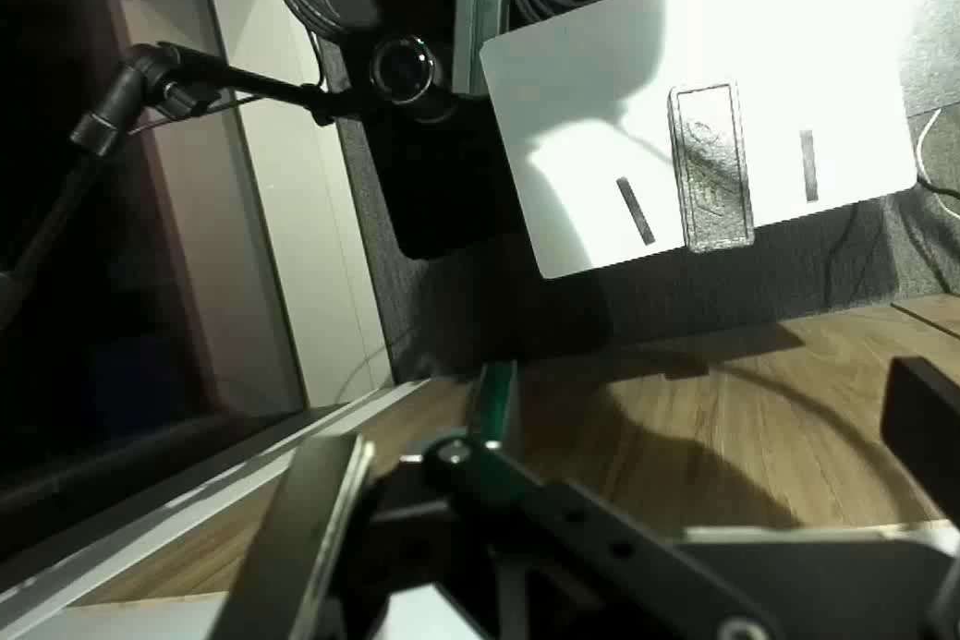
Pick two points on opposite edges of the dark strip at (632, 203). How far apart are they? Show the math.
Actual size ≈ 5.8 cm
Endpoints: (621, 178), (650, 243)
Size in pixels = √((650 − 621)² + (243 − 178)²) = 71 px
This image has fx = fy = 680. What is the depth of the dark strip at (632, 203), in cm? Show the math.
Distance from the camera = focal length × actual size / size in pixels = 680 × 5.8 / 71 = 55.5 cm
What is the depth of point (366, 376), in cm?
154.6
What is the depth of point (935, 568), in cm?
9.0
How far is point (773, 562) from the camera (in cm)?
9.1
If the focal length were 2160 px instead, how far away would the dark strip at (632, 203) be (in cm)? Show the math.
Distance from the camera = focal length × actual size / size in pixels = 2160 × 5.8 / 71 = 176.5 cm
